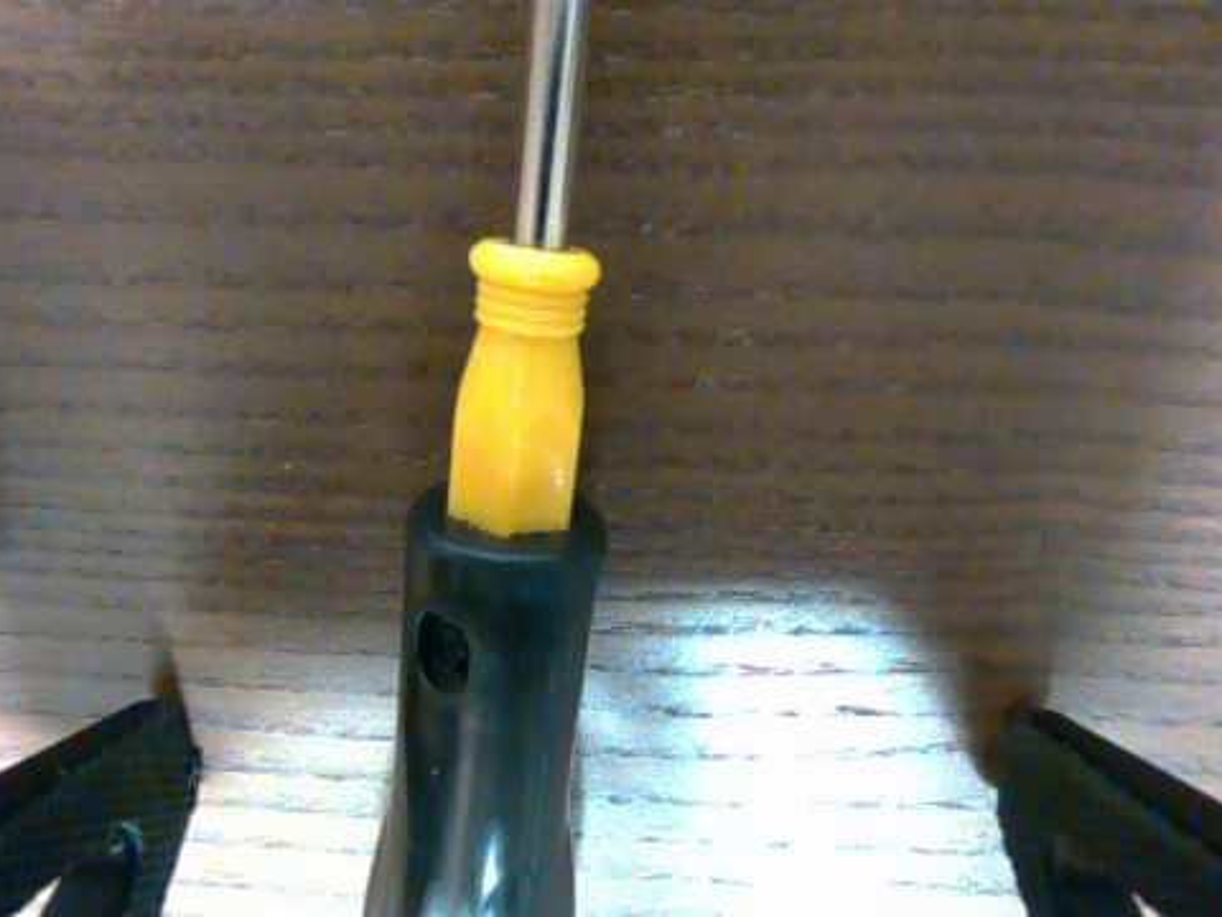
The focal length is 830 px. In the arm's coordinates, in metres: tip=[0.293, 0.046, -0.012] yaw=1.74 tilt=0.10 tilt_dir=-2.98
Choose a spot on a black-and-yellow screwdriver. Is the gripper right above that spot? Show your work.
Black-and-yellow screwdriver: pixel (507, 536)
Where the gripper would land: (589, 751)
Error right in the picture ≈ -0.006 m
Error up in the picture ≈ 0.035 m
Picture right, in the arm's axes = (cos(yaw), sin(yaw)) = (cos(1.74), sin(1.74)) = (-0.168, 0.986)
Picture up, in the arm's axes = (-sin(yaw), cos(yaw)) = (-0.986, -0.168)
Move = error right × picture right + error up × picture up = -0.006 × (-0.168, 0.986) + 0.035 × (-0.986, -0.168) = (-0.034, -0.012) m
Target = tip + move = (0.293, 0.046) + (-0.034, -0.012) = (0.259, 0.034) m
Distance to move = √((-0.034)² + (-0.012)²) = 0.036 m
Lined up (within 0.02 m)? 0.036 ≥ 0.02, so no
